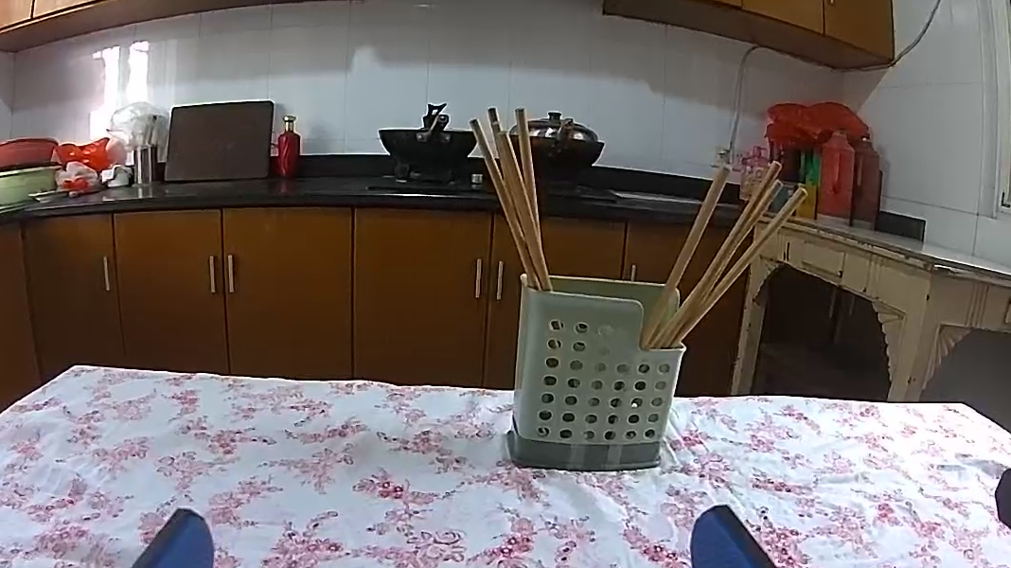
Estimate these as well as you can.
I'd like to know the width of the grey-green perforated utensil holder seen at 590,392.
128 millimeters.
